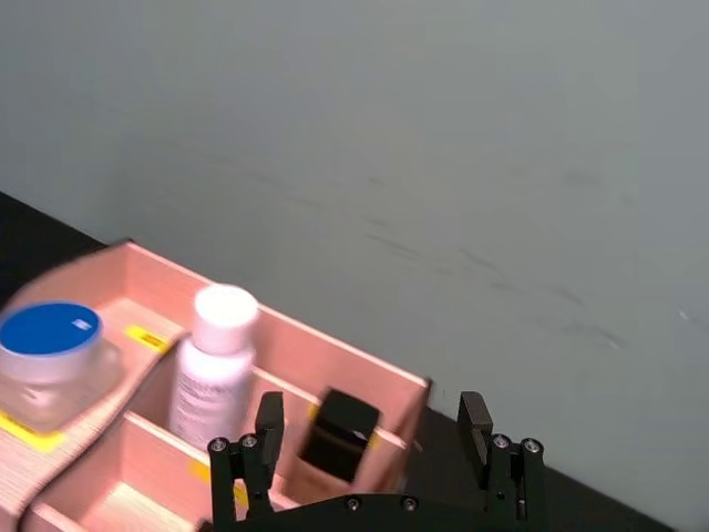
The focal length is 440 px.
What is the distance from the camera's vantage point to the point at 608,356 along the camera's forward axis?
0.42 metres

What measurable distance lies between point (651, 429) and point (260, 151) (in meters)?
0.50

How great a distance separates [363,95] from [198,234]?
27.1 cm

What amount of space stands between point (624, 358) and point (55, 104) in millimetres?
723

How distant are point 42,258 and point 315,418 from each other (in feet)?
1.56

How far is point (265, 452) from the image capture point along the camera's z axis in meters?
0.14

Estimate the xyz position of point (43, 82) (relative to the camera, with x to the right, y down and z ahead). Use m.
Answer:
(-0.392, -0.235, 0.551)

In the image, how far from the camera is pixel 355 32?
399mm

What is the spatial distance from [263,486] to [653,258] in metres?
0.39

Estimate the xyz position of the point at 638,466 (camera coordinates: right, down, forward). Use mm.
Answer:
(302, 210, 454)

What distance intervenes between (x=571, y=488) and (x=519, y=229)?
0.916ft

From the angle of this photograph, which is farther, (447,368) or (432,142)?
(447,368)

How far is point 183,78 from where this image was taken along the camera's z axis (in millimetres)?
478

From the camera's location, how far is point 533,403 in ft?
1.54

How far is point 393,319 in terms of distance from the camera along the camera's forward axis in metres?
0.49

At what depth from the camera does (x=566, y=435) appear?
0.47 meters

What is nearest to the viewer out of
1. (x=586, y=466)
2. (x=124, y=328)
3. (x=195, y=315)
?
(x=195, y=315)

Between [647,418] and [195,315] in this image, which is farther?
[647,418]

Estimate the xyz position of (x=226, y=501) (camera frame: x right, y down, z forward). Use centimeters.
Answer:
(-3.4, 6.4, 11.9)

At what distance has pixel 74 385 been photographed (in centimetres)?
26.6

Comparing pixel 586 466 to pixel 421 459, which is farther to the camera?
pixel 586 466

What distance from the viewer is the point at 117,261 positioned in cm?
35.9

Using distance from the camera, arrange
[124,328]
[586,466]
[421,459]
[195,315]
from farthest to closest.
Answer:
1. [586,466]
2. [421,459]
3. [124,328]
4. [195,315]
